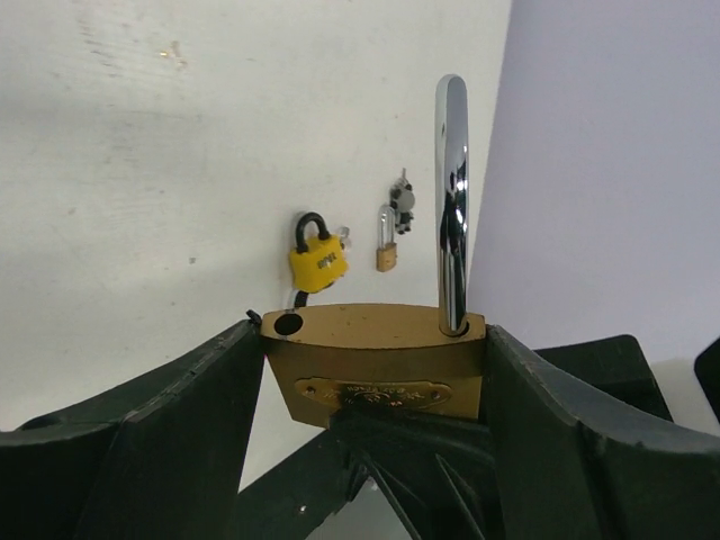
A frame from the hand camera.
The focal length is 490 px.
how far away is the surface at x=316, y=473 from the camera in this shot
[1] 189mm
[2] 536mm
[3] 318mm
[4] 113mm
[2] 536mm

From where the camera is, is the surface at x=527, y=468 the more distant one compared to the surface at x=33, y=244?
[1] Yes
[2] No
[2] No

Find the distance between the surface at x=717, y=374 and the camera.
[1] 336mm
[2] 185mm
[3] 102mm
[2] 185mm

I'd like the distance from the camera to the surface at x=182, y=110.
[1] 306mm
[2] 478mm
[1] 306mm

